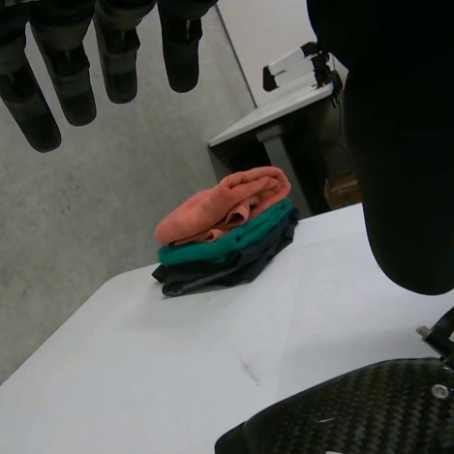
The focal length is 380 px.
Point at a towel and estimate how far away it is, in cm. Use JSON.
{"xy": [219, 208], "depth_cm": 59.7}
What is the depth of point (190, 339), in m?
0.530
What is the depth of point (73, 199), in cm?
96.6
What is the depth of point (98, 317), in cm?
77.0
